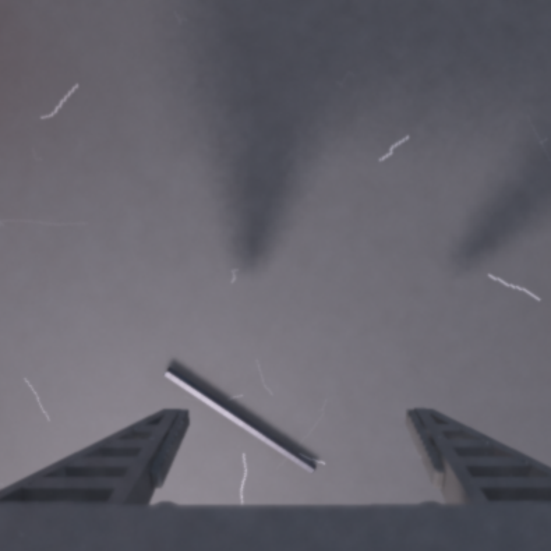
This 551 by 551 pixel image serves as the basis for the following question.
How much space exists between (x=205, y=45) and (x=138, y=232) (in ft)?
0.175

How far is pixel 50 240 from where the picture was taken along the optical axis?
13.2 cm

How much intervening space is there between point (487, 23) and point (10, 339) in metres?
0.166

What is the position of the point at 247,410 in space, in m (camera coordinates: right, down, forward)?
(-0.009, 0.047, 0.143)

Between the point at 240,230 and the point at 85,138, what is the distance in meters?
0.049

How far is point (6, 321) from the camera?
139 millimetres

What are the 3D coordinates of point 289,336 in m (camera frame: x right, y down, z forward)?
(0.005, 0.020, 0.136)

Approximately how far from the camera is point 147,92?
0.122 meters

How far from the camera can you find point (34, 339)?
14.0 centimetres

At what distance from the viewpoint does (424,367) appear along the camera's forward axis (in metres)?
0.136

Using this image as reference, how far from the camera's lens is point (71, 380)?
143 mm

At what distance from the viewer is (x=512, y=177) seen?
121 millimetres

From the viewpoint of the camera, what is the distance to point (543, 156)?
0.393 feet

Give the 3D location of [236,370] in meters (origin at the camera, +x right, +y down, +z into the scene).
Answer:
(-0.013, 0.032, 0.139)

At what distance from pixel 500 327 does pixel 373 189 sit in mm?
60

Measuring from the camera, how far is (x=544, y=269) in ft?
0.416
